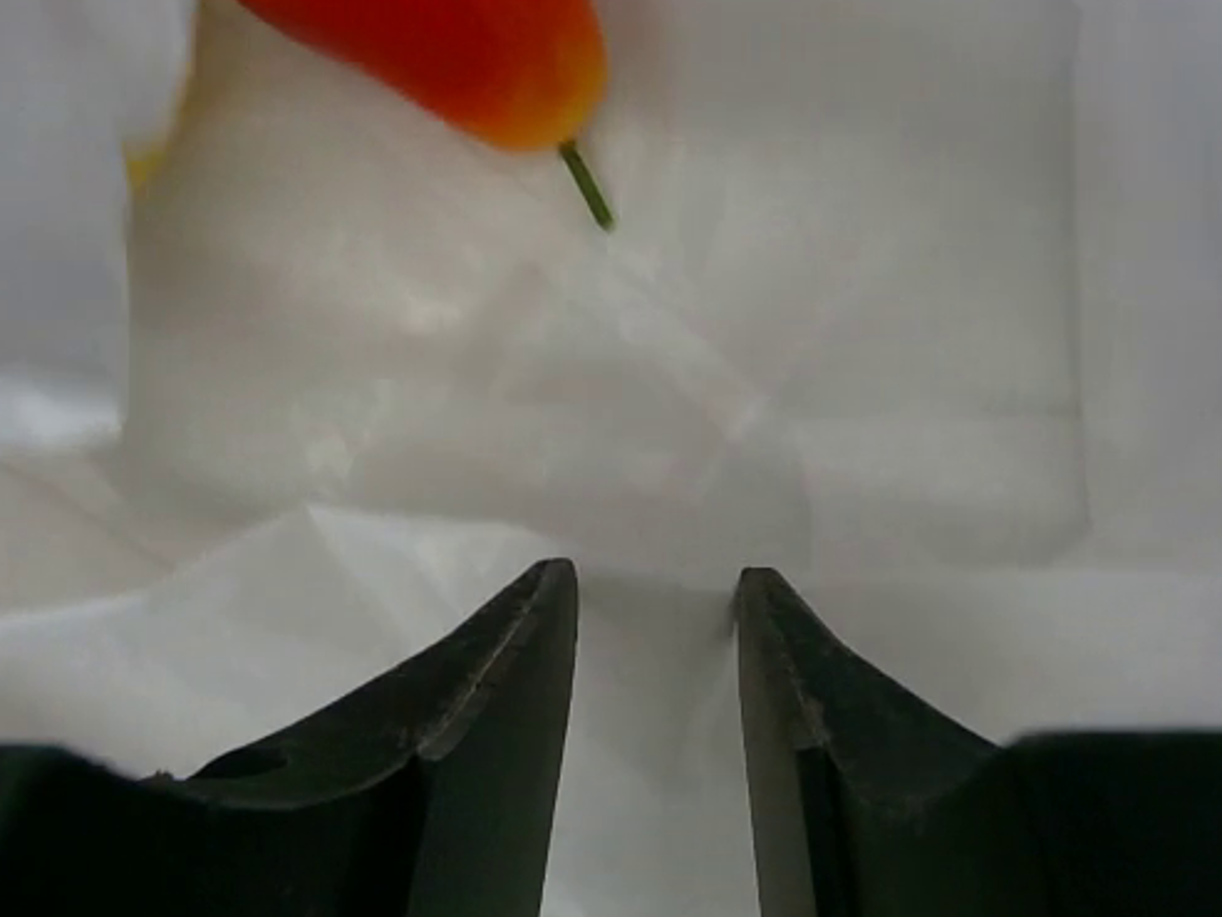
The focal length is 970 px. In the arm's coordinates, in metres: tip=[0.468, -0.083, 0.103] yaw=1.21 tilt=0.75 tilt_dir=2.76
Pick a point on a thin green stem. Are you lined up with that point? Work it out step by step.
Thin green stem: pixel (586, 187)
Spot straight below the gripper: (664, 506)
Offset right in the image ≈ -0.017 m
Offset up in the image ≈ 0.071 m
Image right, in the arm's axes = (cos(yaw), sin(yaw)) = (cos(1.21), sin(1.21)) = (0.353, 0.936)
Image up, in the arm's axes = (-sin(yaw), cos(yaw)) = (-0.936, 0.353)
Move = offset right × image right + offset up × image up = -0.017 × (0.353, 0.936) + 0.071 × (-0.936, 0.353) = (-0.072, 0.009) m
New position = tip + move = (0.468, -0.083) + (-0.072, 0.009) = (0.396, -0.074) m
Length of the move = √((-0.072)² + 0.009²) = 0.073 m
Lined up (within 0.02 m)? 0.073 ≥ 0.02, so no
